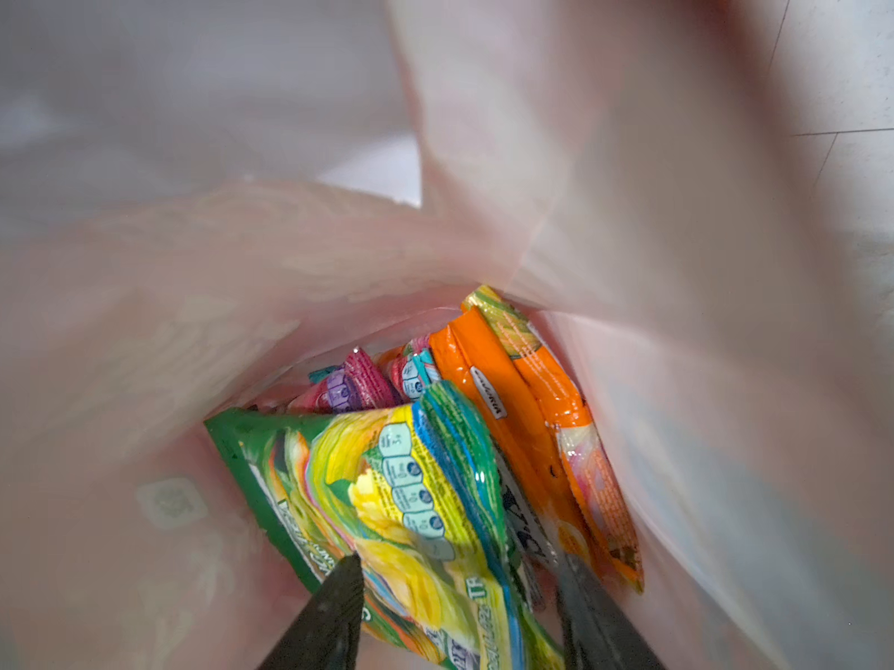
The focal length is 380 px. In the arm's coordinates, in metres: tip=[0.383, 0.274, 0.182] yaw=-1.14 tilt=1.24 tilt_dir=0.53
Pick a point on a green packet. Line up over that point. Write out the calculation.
Green packet: at (374, 482)
Spot straight below the gripper: (496, 625)
Error right in the image ≈ -0.033 m
Error up in the image ≈ 0.034 m
Image right, in the arm's axes = (cos(yaw), sin(yaw)) = (cos(-1.14), sin(-1.14)) = (0.418, -0.909)
Image up, in the arm's axes = (-sin(yaw), cos(yaw)) = (0.909, 0.418)
Move = error right * image right + error up * image up = -0.033 * (0.418, -0.909) + 0.034 * (0.909, 0.418) = (0.017, 0.044) m
Goal = tip + move = (0.383, 0.274) + (0.017, 0.044) = (0.400, 0.318) m
Length of the move = sqrt(0.017^2 + 0.044^2) = 0.047 m
Lined up to begin with (within 0.02 m)? 0.047 >= 0.02, so no
